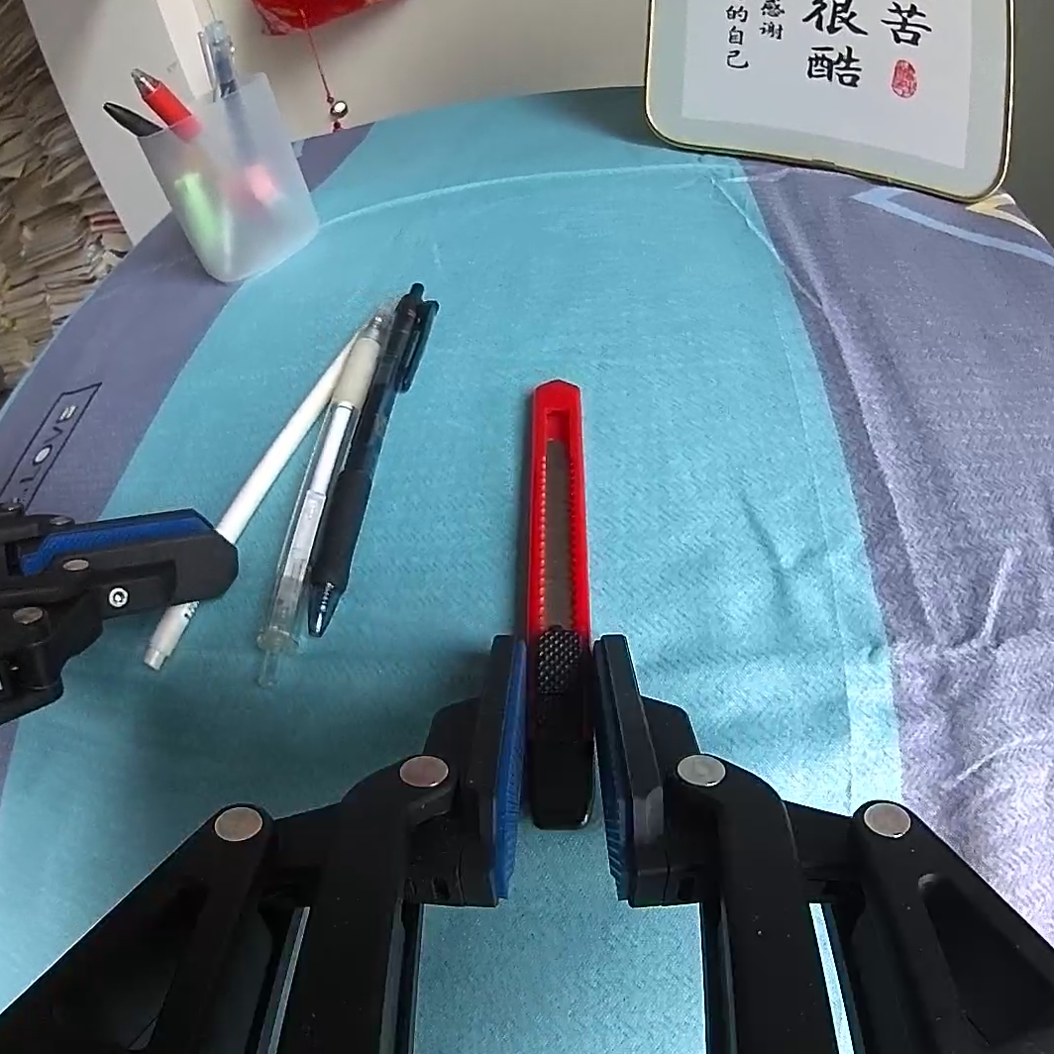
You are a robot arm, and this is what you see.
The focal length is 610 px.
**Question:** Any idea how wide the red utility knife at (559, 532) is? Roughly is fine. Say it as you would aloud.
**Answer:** fourteen millimetres

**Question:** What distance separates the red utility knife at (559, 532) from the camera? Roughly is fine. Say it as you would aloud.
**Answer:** one hundred forty-seven millimetres

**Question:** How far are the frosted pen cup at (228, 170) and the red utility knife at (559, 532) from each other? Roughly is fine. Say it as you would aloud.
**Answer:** two hundred thirty-eight millimetres

